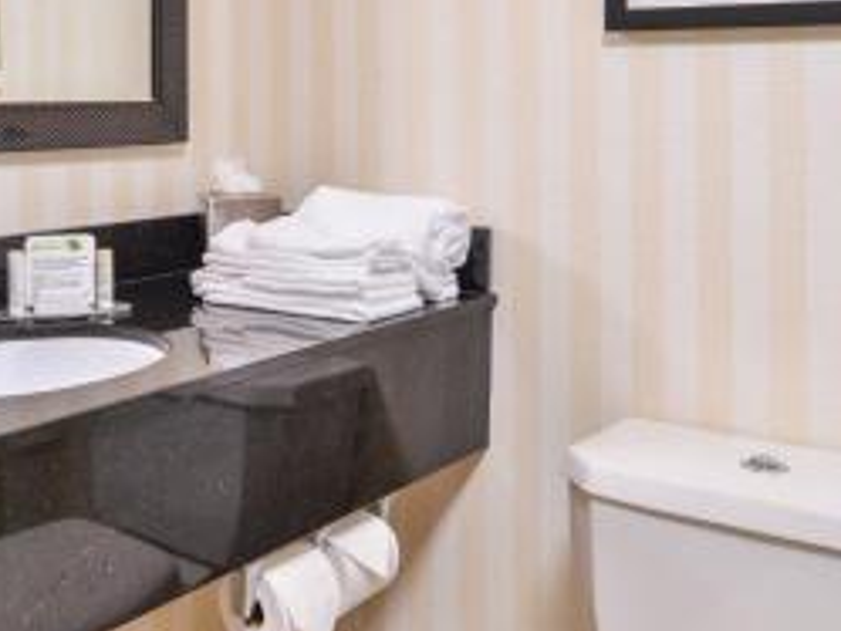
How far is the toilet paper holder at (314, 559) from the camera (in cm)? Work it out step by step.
Opposite edges: (240, 620), (398, 541)
Actual span ≈ 23.2 cm
Span in pixels = √((398 − 240)² + (620 − 541)²) = 177 px
Focal length ≈ 1150 px
Distance = focal length × actual span ÷ span in pixels = 1150 × 23.2 ÷ 177 = 150.7 cm
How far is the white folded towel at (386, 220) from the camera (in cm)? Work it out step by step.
Opposite edges: (306, 195), (459, 293)
Actual span ≈ 26.8 cm
Span in pixels = √((459 − 306)² + (293 − 195)²) = 182 px
Distance = focal length × actual span ÷ span in pixels = 1150 × 26.8 ÷ 182 = 169.3 cm
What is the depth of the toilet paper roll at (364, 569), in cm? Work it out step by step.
Opposite edges: (351, 515), (377, 595)
Actual span ≈ 11.6 cm
Span in pixels = √((377 − 351)² + (595 − 515)²) = 84 px
Distance = focal length × actual span ÷ span in pixels = 1150 × 11.6 ÷ 84 = 158.8 cm
